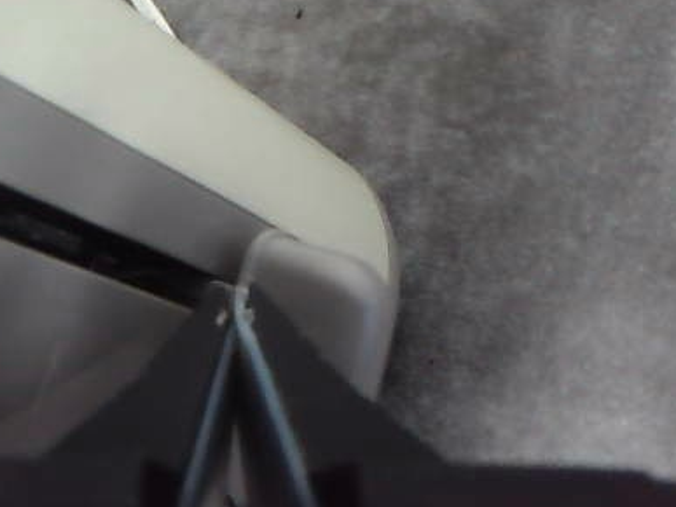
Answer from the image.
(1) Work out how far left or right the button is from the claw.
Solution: right by 16 mm
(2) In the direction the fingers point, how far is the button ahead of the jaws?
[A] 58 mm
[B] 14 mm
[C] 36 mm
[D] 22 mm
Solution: [C] 36 mm
